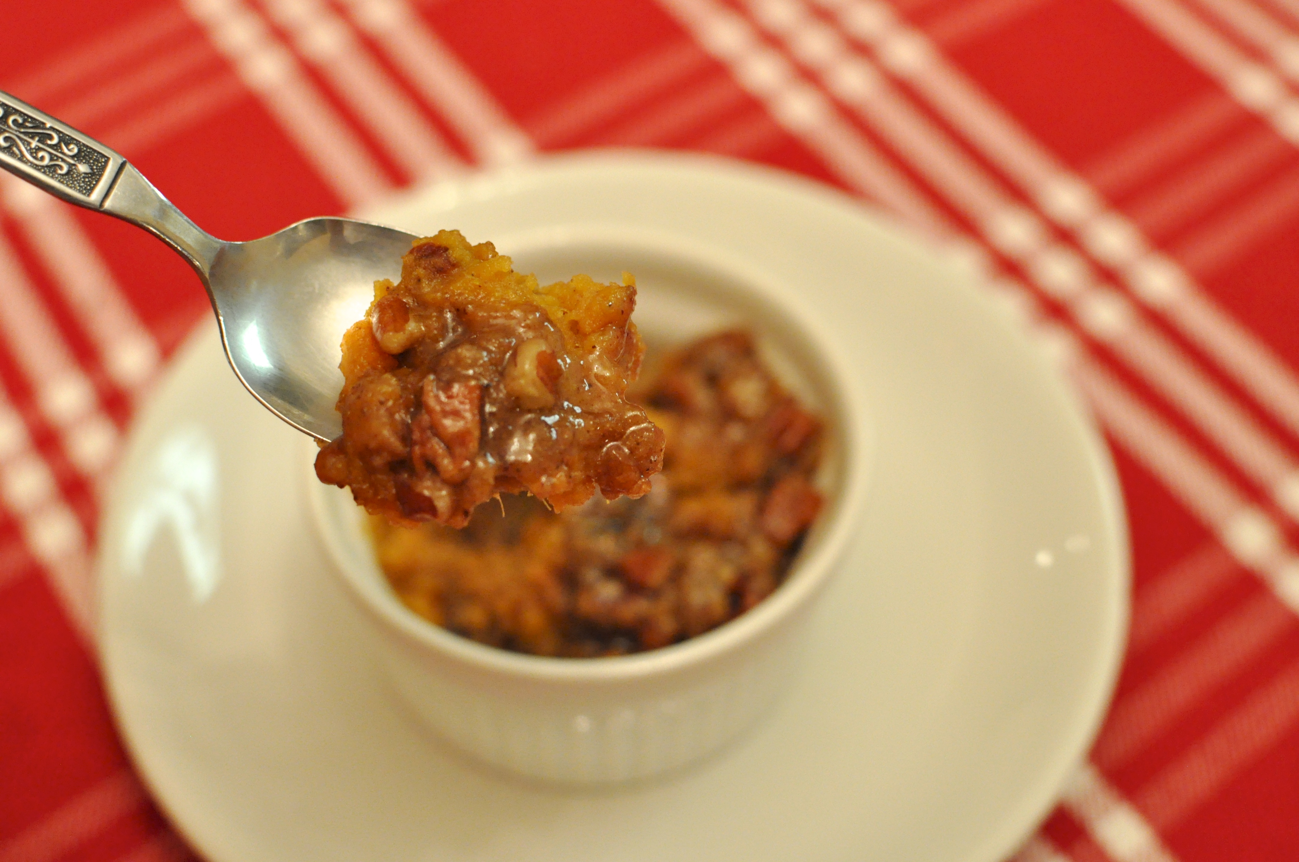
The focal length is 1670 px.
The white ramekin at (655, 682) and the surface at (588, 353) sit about 5.4 cm from each other.
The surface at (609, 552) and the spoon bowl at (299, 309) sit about 7.6 cm from each other.
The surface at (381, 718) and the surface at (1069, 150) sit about 20.4 cm from each other.
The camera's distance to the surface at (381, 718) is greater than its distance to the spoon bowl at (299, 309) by 3.8 cm.
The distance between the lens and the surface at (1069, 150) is 37.8 cm.
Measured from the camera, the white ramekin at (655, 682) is 25.2 cm away.
